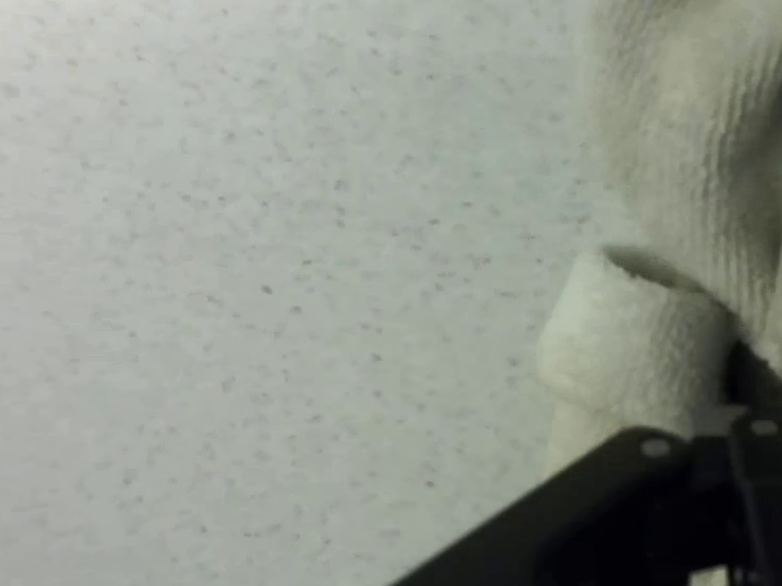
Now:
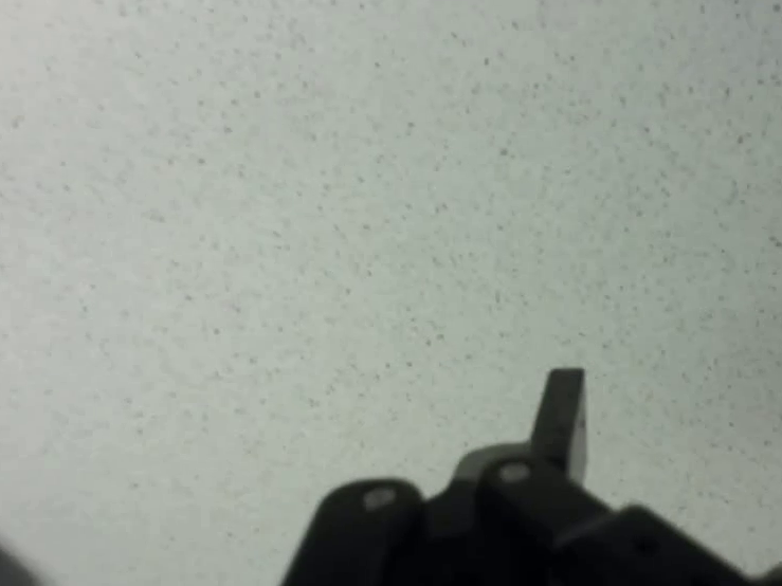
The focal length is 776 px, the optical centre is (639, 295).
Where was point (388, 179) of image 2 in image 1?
out of view
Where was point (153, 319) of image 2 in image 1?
out of view
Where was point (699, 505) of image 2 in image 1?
[627, 212]
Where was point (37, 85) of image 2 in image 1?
out of view
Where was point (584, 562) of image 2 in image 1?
on the gripper
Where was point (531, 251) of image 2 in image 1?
out of view
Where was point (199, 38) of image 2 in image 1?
out of view
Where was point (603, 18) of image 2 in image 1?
out of view
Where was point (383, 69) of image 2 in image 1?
out of view
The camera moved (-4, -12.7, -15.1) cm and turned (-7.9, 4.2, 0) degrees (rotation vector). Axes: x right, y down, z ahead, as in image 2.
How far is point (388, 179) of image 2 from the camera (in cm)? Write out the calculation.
Same point in image 1: out of view, so can't triangulate
Depth: about 27.6 cm
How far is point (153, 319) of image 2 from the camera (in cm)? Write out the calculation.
Same point in image 1: out of view, so can't triangulate
Depth: about 32.5 cm
